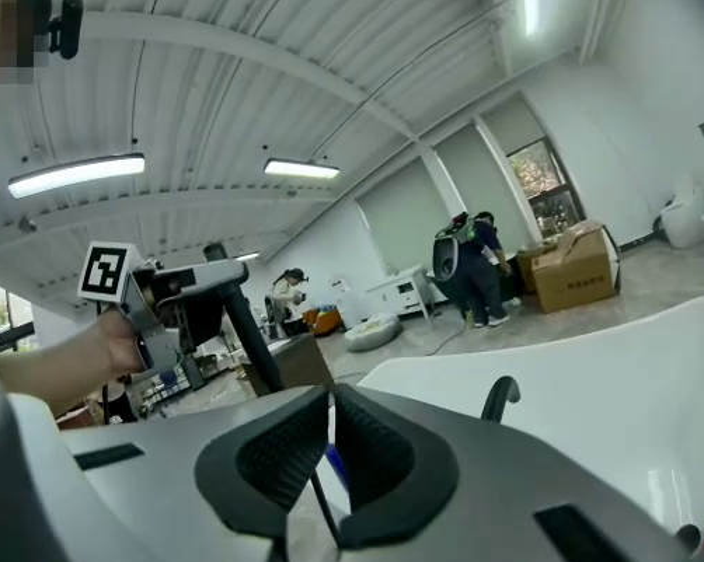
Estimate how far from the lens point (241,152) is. 1.97 metres from the camera.
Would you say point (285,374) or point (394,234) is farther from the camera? Point (394,234) is the farther one.
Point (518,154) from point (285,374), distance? roughly 3.86 metres
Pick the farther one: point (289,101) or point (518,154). Probably point (518,154).
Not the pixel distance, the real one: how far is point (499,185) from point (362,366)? Close to 3.10 metres.
